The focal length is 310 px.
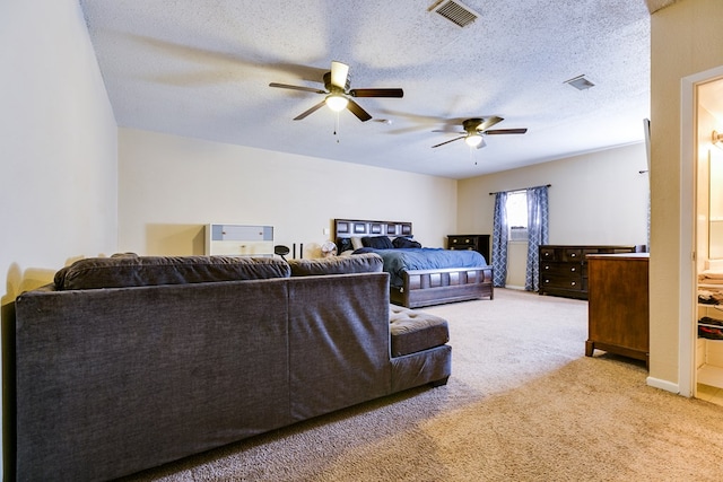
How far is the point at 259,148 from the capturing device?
569 cm

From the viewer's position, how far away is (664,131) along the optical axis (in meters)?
2.18

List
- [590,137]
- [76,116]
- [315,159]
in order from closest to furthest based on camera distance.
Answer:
[76,116] → [590,137] → [315,159]

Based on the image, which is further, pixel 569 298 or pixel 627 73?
pixel 569 298

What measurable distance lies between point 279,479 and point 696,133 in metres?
3.16

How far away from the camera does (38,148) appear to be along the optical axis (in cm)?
149

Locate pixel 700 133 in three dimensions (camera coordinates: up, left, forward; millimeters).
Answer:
(793, -2509, 2311)

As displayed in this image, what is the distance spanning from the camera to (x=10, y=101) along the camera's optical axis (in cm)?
121

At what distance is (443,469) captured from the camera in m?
1.41

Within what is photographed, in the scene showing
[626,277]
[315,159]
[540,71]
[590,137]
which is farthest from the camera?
[315,159]

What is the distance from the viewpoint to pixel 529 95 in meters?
3.61

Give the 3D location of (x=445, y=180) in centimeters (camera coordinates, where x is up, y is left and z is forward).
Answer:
(162, -224, 831)

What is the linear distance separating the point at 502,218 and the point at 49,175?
7428 millimetres

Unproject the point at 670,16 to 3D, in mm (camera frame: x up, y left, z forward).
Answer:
(1561, -2145, 2170)

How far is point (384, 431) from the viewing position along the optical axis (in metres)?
1.70

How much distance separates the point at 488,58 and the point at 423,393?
9.55 ft

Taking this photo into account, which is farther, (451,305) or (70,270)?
(451,305)

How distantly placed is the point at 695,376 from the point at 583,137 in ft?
13.7

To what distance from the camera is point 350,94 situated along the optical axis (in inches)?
120

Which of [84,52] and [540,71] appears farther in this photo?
[540,71]

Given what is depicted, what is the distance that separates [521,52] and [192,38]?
2.83m

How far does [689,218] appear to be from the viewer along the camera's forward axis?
205cm

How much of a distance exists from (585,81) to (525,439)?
11.5 feet
